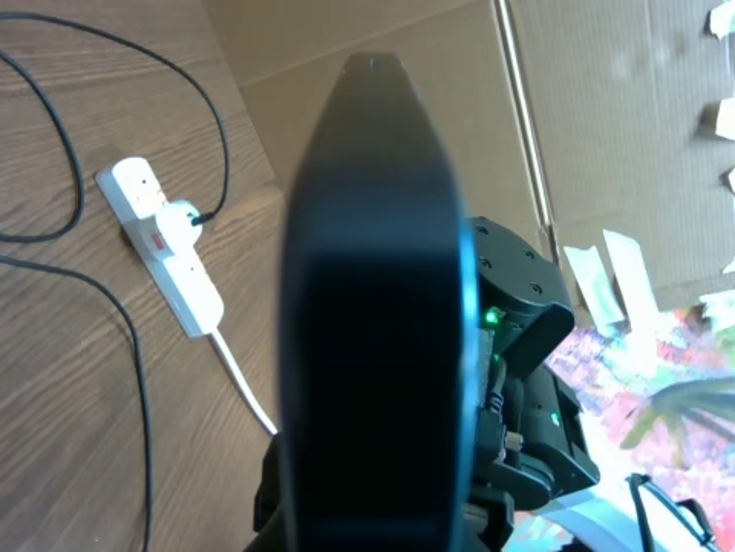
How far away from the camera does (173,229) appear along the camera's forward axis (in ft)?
1.676

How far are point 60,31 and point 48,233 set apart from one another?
222mm

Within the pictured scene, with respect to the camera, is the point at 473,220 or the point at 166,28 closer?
the point at 473,220

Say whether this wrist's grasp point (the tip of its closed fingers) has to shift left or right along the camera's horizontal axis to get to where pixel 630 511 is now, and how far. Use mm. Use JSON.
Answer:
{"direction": "right", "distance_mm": 168}

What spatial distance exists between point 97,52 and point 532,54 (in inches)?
22.78

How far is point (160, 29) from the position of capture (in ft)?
2.185

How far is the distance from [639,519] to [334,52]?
0.724 meters

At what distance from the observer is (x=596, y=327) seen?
93.3cm

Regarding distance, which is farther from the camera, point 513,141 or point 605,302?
point 605,302

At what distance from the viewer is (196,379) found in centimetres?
57.3

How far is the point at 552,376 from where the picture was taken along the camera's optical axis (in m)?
0.300

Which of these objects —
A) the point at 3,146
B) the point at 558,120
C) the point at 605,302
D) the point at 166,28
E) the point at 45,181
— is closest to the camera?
the point at 3,146

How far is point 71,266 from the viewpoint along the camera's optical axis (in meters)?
0.450

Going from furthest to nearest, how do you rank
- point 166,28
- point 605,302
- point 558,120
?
point 605,302
point 558,120
point 166,28

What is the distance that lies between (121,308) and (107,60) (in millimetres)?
285

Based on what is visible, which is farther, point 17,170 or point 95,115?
point 95,115

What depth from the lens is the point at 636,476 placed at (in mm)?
322

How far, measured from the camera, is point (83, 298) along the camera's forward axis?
0.454m

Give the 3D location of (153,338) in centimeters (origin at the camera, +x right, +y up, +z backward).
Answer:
(-22.4, -6.5, -52.6)

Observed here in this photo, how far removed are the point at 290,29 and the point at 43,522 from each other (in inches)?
27.94

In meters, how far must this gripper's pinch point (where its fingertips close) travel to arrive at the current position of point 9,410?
0.390

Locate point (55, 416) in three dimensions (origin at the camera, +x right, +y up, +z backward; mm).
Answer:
(-252, -113, -403)

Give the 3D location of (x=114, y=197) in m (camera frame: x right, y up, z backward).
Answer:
(-0.254, 0.079, -0.502)

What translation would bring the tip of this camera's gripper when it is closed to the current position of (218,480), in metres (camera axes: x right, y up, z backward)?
(-0.170, -0.199, -0.472)

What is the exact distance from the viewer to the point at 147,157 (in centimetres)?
58.2

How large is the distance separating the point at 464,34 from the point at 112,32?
1.547 ft

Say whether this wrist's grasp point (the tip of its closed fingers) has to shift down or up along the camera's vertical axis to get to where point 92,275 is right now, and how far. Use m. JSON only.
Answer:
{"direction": "up", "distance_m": 0.035}
